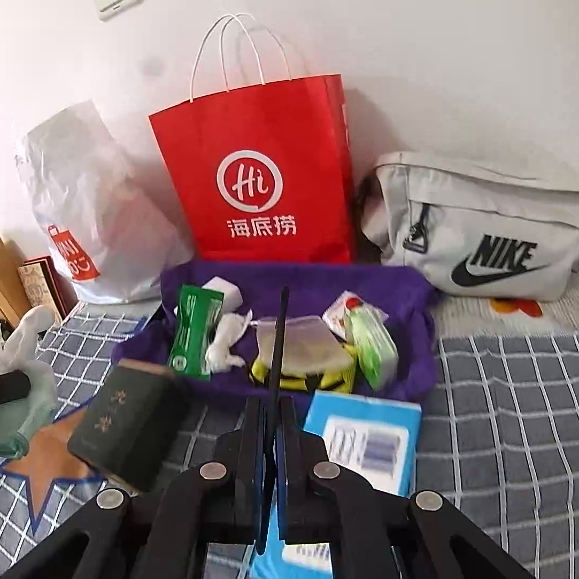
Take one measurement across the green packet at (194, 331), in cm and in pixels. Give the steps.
Actual span ≈ 4.9 cm
Edges: (175, 328), (214, 335)
Span in pixels = √((214 − 175)² + (335 − 328)²) = 40 px
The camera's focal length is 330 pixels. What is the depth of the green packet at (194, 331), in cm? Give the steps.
Depth = focal length × actual span ÷ span in pixels = 330 × 4.9 ÷ 40 = 40.4 cm
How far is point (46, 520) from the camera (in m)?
0.255
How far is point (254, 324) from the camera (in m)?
0.390
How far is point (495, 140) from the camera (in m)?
0.349
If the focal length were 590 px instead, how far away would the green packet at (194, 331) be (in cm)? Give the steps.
Depth = focal length × actual span ÷ span in pixels = 590 × 4.9 ÷ 40 = 72.3 cm
